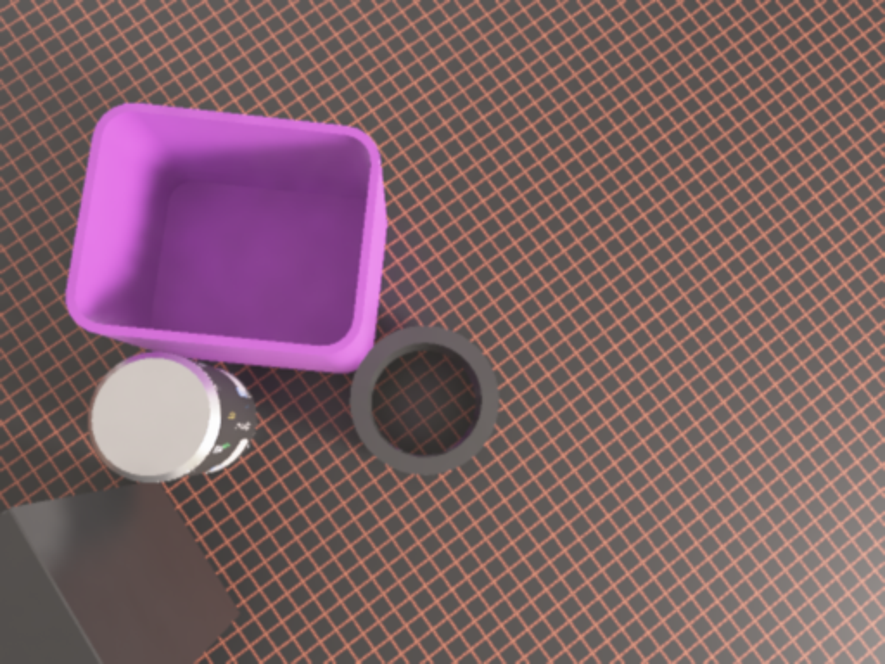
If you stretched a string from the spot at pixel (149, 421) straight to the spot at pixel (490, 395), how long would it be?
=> 210 millimeters
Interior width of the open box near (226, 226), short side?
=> 126 millimeters
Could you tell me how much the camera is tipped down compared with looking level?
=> 82 degrees
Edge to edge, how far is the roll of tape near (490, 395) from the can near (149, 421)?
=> 70 millimeters
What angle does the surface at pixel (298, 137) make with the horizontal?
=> 89 degrees
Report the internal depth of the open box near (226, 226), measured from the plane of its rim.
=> 118 millimeters
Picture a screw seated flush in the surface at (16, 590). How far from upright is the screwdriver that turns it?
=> 0 degrees
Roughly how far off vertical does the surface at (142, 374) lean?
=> 90 degrees
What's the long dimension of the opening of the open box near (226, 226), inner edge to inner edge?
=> 156 millimeters
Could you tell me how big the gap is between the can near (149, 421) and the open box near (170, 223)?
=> 6 millimeters
